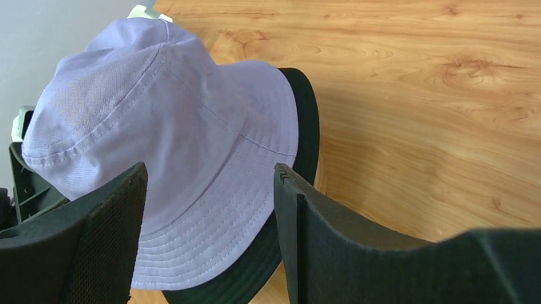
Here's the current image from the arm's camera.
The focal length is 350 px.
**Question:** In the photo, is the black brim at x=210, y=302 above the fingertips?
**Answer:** No.

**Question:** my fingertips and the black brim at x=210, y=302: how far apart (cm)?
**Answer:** I estimate 14.3 cm.

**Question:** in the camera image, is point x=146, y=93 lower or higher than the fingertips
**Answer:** Point x=146, y=93 is higher in the camera image.

